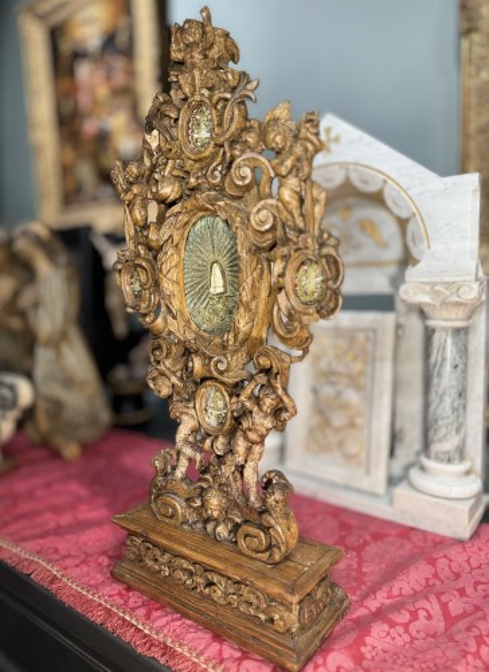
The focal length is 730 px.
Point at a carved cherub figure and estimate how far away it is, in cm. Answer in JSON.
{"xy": [258, 425], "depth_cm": 61.9}
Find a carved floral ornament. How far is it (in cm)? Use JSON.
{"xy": [226, 286], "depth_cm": 63.4}
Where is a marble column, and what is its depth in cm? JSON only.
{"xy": [445, 386], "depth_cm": 77.3}
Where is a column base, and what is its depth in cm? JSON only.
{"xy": [445, 479], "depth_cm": 77.8}
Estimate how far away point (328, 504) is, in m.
0.843
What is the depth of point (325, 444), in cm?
87.9
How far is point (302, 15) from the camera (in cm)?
104.7
